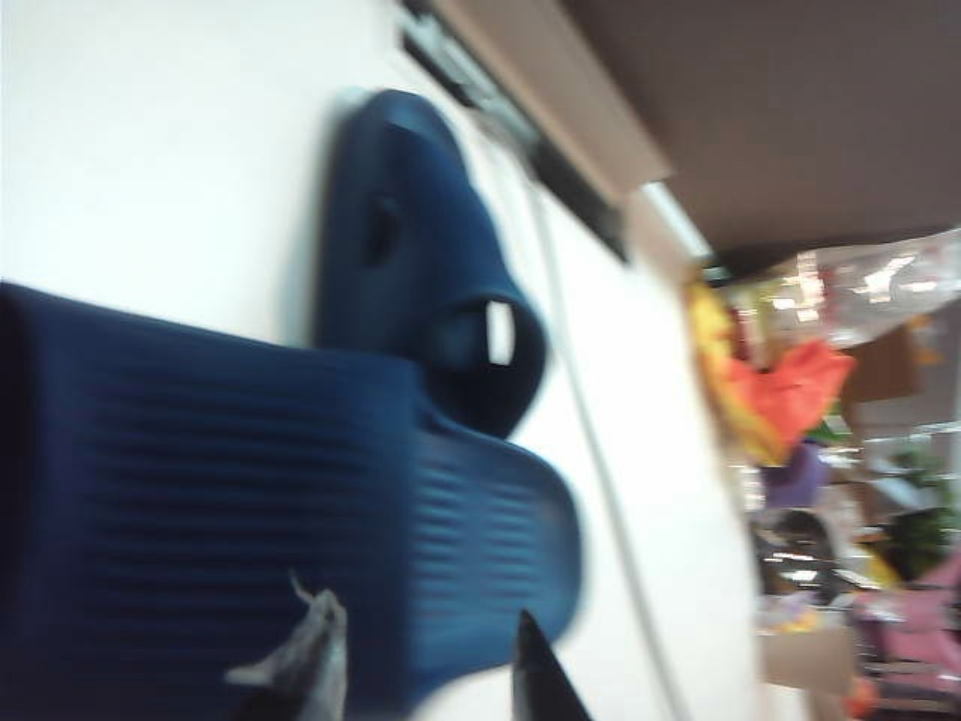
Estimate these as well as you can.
1. How far ahead, along the approach direction, is the slipper located at [415, 274] from the gripper fingers?
194 millimetres.
2. Looking at the image, is the slipper located at [415, 274] situated on the gripper's left or right?
Left.
